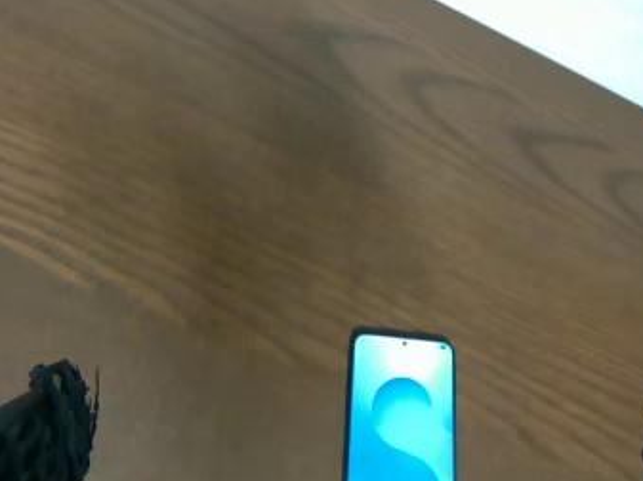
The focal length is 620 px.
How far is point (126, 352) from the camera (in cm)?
36.9
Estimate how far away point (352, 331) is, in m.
0.423
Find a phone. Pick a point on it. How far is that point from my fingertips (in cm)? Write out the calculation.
Where the fingertips would meet: pixel (363, 424), depth ≈ 9.5 cm
Phone: pixel (399, 422), depth ≈ 40.3 cm
Ahead = object depth − fingertip depth = 40.3 − 9.5 = 30.8 cm
Right of the fingertips ≈ 2.1 cm
Down from the fingertips ≈ 10.8 cm
Distance = √(ahead² + right² + down²) = √(30.8² + 2.1² + 10.8²) = 32.7 cm
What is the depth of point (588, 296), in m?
0.504
